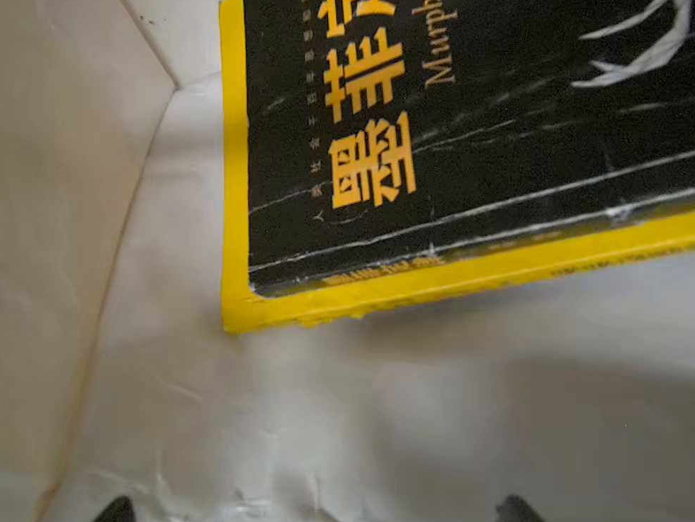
<question>What depth does the camera see the spot at <406, 58> at, in cm? Answer in JSON.</question>
<answer>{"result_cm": 14.6}</answer>
<question>Find the distance between the spot at <443, 35> and the camera. Use cm. Answer in JSON.</question>
<answer>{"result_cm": 14.2}</answer>
<question>From the camera, how far is the spot at <482, 237>, in cm? Answer in JSON.</question>
<answer>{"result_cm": 12.8}</answer>
<question>What distance is the spot at <474, 266> from the camera at, in cm? Answer in JSON.</question>
<answer>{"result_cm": 13.2}</answer>
<question>How much distance lies between the spot at <552, 136> and the spot at <474, 266>, point to point, in cm? Answer in JSON.</question>
<answer>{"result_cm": 3.6}</answer>
